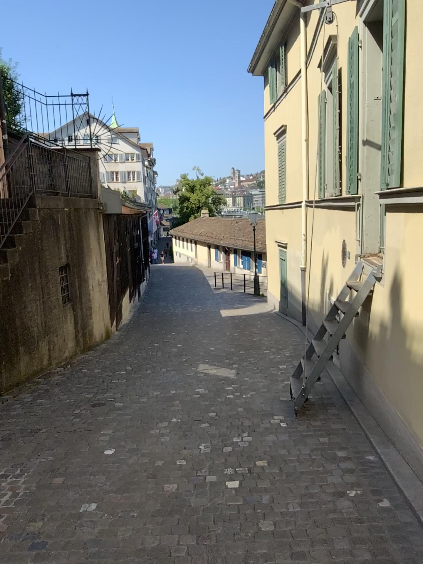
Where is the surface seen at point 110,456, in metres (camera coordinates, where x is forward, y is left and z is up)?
(3.76, 0.82, -1.41)

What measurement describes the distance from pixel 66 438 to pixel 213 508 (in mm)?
1937

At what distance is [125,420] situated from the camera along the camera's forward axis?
4.60m

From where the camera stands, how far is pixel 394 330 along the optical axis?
3.52 metres

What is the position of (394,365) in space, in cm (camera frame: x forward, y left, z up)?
(352, -136, -64)

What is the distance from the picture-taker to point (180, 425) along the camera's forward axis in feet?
14.4

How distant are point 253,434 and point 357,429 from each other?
88 cm

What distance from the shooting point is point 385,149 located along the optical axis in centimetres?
353

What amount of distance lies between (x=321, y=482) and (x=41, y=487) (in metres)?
1.93

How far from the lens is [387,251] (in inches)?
147

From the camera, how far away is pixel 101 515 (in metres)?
2.83

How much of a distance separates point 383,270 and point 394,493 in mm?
1668

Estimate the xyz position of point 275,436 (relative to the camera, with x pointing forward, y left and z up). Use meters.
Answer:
(3.97, -0.53, -1.32)

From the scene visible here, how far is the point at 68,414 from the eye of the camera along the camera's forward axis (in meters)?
4.96

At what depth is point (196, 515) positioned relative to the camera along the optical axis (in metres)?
2.77

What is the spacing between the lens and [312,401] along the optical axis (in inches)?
189
